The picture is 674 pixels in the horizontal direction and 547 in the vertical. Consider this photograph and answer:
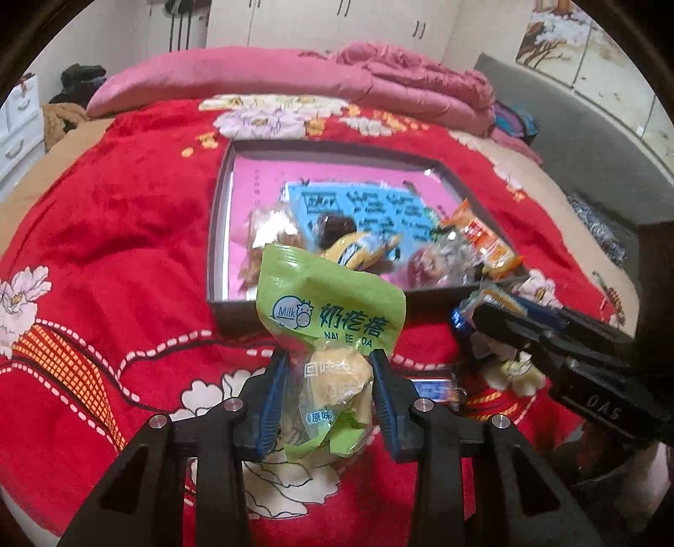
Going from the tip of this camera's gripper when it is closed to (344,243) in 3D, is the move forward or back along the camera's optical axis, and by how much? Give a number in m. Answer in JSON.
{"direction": "forward", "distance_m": 0.060}

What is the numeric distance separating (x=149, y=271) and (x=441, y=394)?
230 millimetres

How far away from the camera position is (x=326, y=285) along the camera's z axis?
11.1cm

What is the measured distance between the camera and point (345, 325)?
121 millimetres

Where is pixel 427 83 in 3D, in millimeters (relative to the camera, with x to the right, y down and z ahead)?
(317, -680, 619)

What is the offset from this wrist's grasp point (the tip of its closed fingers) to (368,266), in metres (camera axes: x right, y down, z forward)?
(0.027, -0.051, 0.063)

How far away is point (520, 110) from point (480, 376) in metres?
1.779

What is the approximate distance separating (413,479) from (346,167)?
332mm

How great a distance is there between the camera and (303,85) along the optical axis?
0.481m

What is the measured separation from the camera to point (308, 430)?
0.095 metres

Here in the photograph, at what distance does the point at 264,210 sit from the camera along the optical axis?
0.599 feet

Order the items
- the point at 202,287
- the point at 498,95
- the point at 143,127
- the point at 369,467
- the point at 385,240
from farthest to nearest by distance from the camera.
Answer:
the point at 498,95, the point at 143,127, the point at 385,240, the point at 202,287, the point at 369,467

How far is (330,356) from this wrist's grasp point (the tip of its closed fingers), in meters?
0.027

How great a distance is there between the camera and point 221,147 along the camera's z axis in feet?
0.949

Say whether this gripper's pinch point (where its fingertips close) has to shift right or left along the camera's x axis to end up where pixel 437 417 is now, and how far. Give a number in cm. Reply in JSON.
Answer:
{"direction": "right", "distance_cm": 3.3}

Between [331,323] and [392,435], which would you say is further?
[331,323]

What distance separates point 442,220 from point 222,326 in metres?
0.266

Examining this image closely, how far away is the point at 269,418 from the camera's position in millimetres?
76

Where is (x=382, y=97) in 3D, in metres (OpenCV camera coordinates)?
(0.138, -0.523, 0.563)

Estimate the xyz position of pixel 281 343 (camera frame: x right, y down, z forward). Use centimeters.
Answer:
(-2.2, 2.4, 10.9)

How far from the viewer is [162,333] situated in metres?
0.136

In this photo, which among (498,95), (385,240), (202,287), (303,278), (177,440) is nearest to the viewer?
(177,440)

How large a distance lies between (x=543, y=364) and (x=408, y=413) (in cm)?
8.6

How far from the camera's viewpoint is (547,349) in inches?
3.70

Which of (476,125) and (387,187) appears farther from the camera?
(476,125)

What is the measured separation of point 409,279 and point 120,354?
0.707 feet

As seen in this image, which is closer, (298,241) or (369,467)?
(369,467)
